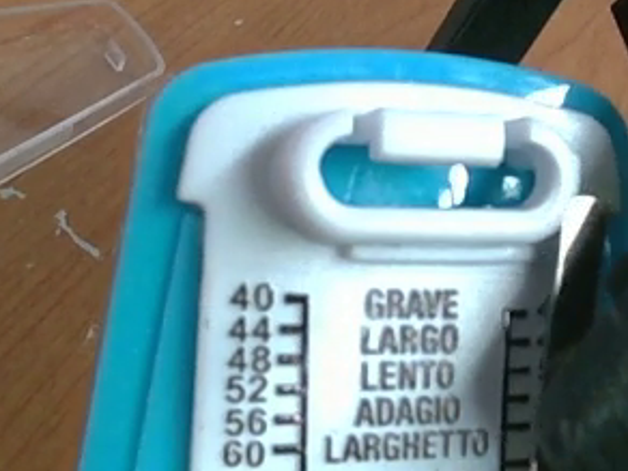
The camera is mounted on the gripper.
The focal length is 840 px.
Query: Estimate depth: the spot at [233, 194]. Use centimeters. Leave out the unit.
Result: 6.4
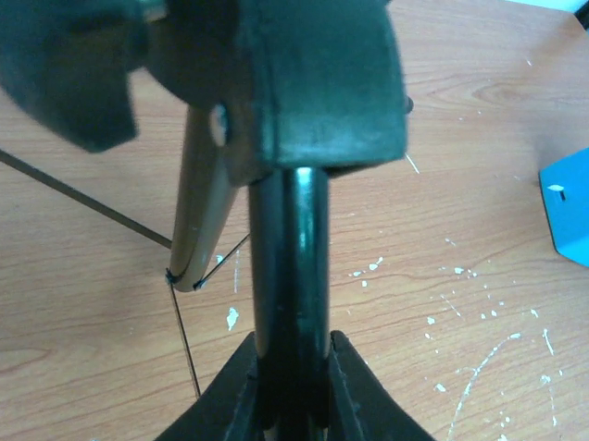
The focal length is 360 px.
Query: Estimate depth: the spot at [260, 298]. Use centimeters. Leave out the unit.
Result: 6.2
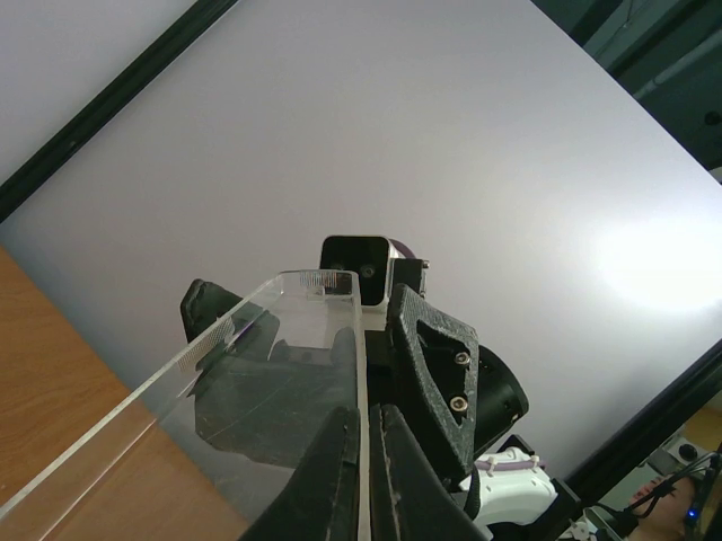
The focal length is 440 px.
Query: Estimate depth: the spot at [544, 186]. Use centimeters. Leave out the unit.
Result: 73.9
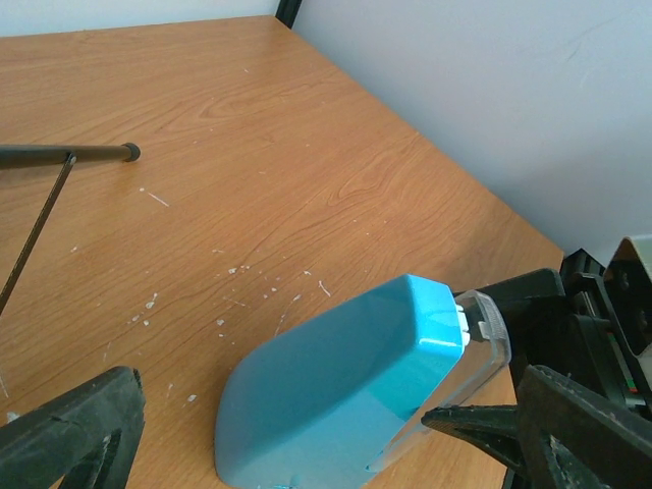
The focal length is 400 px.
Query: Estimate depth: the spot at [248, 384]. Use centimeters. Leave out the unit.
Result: 25.9
